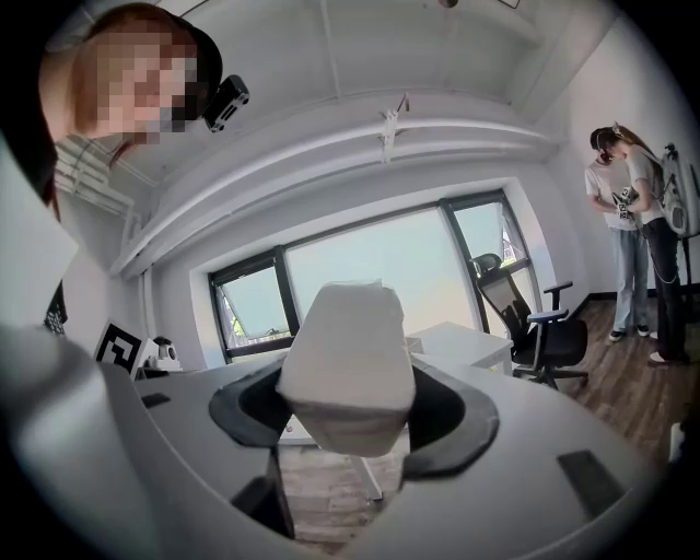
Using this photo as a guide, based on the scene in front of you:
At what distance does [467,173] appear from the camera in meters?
1.105

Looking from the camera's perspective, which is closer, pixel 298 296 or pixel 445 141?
pixel 445 141

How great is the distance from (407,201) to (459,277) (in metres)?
0.833

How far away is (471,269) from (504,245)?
74.4 centimetres

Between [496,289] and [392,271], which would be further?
[392,271]

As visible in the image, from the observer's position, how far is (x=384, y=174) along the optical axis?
3.764 feet

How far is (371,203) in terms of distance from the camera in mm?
1158

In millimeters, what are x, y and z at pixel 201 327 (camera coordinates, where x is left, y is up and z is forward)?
(1387, -465, 1174)

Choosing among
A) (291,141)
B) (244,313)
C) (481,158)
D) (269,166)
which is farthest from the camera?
(244,313)

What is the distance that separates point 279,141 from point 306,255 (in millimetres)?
968

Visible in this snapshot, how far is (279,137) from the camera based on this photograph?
638 millimetres

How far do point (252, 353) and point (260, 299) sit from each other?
0.546 m

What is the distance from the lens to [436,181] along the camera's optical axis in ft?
3.660

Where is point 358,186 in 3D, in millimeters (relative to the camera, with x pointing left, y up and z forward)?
(-43, 683, 1151)

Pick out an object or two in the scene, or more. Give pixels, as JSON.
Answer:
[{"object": "packet", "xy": [348, 360]}]

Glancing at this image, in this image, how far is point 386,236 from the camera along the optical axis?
145.8cm

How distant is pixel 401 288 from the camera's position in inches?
55.22

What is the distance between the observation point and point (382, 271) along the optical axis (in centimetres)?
142.9
